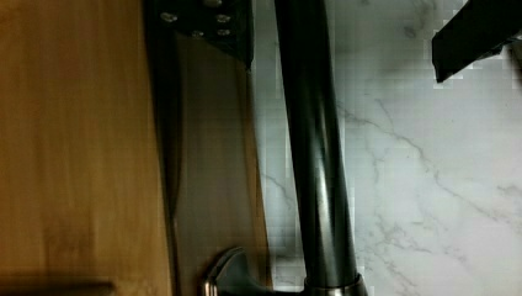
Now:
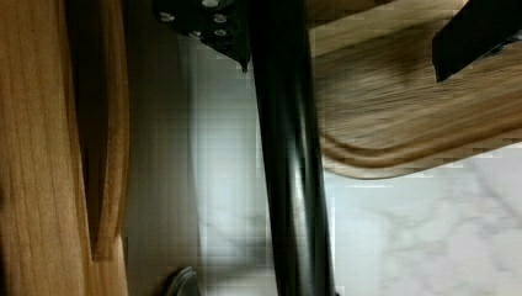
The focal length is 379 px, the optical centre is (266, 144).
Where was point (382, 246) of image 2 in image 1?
out of view
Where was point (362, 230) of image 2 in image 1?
out of view
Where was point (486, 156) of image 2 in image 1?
out of view
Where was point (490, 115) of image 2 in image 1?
out of view
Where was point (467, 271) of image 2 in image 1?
out of view
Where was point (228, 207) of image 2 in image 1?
[475, 178]
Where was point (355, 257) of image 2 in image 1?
out of view
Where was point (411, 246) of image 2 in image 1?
out of view
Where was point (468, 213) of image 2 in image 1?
out of view
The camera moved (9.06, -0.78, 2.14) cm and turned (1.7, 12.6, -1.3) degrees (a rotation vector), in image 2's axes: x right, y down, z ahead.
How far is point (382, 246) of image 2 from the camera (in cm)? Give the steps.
Match in image 1: out of view, so can't triangulate
Depth ~ 21.5 cm
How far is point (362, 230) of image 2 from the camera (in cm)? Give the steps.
Match in image 1: out of view, so can't triangulate
Depth ~ 21.5 cm
